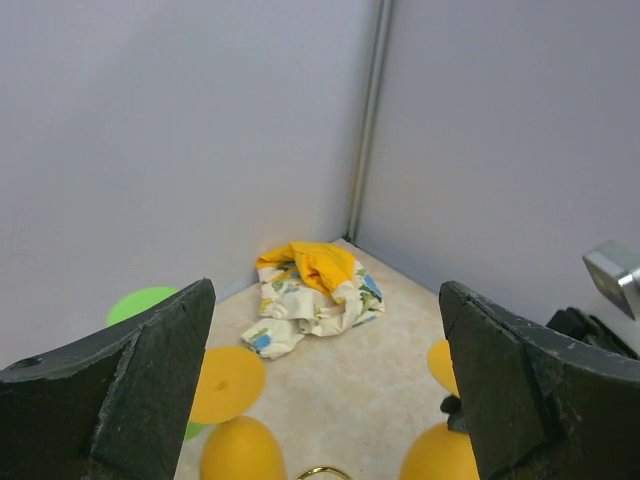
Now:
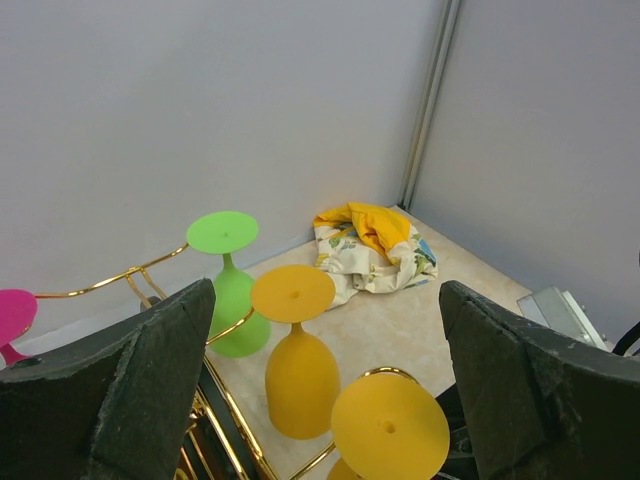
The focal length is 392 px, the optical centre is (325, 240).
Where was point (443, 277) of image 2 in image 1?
[391, 311]
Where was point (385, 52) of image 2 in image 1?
[316, 92]
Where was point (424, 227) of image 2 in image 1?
[369, 259]
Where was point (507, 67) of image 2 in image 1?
[435, 103]
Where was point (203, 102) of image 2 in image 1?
[123, 156]
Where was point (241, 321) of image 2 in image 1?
hidden
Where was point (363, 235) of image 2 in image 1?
[306, 277]
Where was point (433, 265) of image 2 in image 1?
[379, 301]
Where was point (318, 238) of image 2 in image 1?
[261, 281]
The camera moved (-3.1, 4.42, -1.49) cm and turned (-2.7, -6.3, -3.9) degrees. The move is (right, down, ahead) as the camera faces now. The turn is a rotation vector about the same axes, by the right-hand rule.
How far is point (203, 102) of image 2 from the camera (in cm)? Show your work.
Same point in image 1: (123, 156)
Lens distortion: small
Corrected for the turn = (123, 156) rotated by (2.7, 6.3, 3.9) degrees = (179, 129)
Disparity in y = 129 − 102 = 27 px
Pixels from centre = 129 − 240 = -111 px
Depth = (focal length × move down − pixels from centre × move ahead) / disparity = (392 × 4.42 − (-111) × (-1.49)) / 27 = (1732.64 − 165.39) / 27 = 1567.25 / 27 = 58.0 cm
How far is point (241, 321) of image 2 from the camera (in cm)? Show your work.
Same point in image 1: hidden, so can't triangulate
Depth ≈ 44.5 cm
